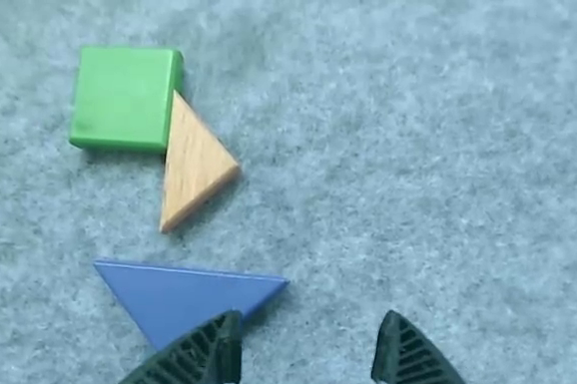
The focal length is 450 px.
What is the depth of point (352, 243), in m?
0.151
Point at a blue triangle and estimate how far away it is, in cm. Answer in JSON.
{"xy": [170, 301], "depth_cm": 14.7}
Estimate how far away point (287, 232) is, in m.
0.153
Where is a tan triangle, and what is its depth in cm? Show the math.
Position in the image: (201, 165)
Edges: (165, 161), (239, 168)
Apparent size = sqrt((239 - 165)^2 + (168 - 161)^2) = 74 px
Physical size: about 2.5 cm
Depth = focal length * physical size / apparent size = 450 * 2.5 / 74 = 15.2 cm
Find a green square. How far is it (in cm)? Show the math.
Position in the image: (125, 85)
Edges: (123, 149), (129, 48)
Apparent size = sqrt((129 - 123)^2 + (149 - 48)^2) = 101 px
Physical size: about 3.5 cm
Depth = focal length * physical size / apparent size = 450 * 3.5 / 101 = 15.6 cm
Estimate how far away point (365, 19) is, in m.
0.156
